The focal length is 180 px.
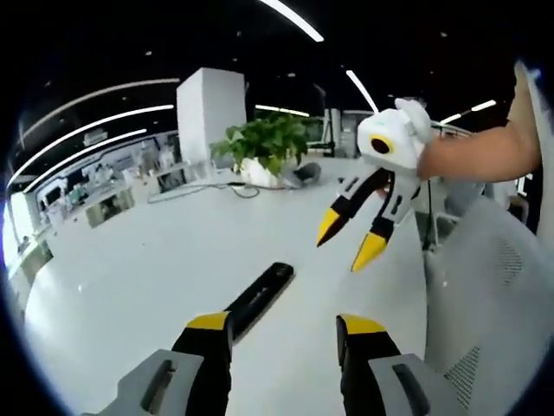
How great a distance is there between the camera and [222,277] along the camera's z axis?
0.27 m

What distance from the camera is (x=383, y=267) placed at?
26.6 centimetres

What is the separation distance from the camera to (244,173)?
798mm

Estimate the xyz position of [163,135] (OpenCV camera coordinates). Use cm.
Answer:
(-322.8, -226.6, 359.3)

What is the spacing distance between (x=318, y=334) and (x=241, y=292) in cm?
12.4

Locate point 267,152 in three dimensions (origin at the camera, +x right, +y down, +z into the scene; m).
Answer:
(-0.070, -0.261, 0.645)

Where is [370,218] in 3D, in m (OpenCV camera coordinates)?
(0.212, -0.009, 0.428)

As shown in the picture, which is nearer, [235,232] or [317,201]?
[235,232]

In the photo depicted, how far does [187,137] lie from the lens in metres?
2.63

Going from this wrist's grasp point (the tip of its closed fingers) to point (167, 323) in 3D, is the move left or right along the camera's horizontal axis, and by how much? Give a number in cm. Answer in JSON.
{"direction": "left", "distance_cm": 16.0}

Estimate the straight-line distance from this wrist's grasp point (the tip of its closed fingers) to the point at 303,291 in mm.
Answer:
128

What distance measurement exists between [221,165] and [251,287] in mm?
1843

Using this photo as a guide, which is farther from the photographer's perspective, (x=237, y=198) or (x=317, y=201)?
(x=237, y=198)

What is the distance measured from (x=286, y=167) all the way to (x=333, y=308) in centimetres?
55.9

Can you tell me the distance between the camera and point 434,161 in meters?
0.17

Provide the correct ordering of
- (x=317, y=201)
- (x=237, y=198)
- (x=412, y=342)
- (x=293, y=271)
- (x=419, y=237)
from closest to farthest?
(x=412, y=342)
(x=293, y=271)
(x=419, y=237)
(x=317, y=201)
(x=237, y=198)

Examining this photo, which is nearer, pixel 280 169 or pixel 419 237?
pixel 419 237

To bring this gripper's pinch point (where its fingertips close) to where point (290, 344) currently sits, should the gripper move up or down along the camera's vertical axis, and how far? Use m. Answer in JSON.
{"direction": "down", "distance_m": 0.083}

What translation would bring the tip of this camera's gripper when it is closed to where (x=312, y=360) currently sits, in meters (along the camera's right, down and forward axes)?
(0.029, 0.092, 0.024)

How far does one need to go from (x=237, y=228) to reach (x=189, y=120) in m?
3.12

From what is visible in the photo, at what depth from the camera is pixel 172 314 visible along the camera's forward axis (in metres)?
0.20

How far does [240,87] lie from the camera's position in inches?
102.68

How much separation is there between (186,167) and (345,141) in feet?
12.99

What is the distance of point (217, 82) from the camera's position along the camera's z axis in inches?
88.32

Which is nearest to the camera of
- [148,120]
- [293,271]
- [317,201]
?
[293,271]

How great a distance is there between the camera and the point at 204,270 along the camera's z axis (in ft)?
0.95

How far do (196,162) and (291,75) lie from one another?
284.2 centimetres
